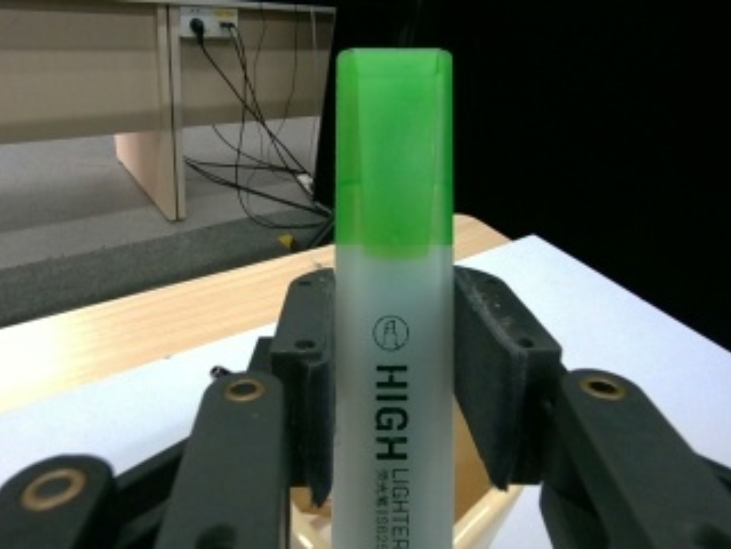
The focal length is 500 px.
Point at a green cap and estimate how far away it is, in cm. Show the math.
Position in the image: (394, 97)
Opposite edges: (394, 49), (394, 255)
Apparent span = 255 - 49 = 206 px
True span ≈ 3.5 cm
Distance = focal length × true span / apparent span = 500 × 3.5 / 206 = 8.5 cm
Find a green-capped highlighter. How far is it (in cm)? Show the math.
Position in the image: (394, 161)
Opposite edges: (336, 298), (451, 298)
Apparent span = 451 - 336 = 115 px
True span ≈ 2.1 cm
Distance = focal length × true span / apparent span = 500 × 2.1 / 115 = 9.1 cm
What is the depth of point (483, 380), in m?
0.082
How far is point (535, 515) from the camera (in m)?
0.268
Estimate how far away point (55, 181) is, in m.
1.806
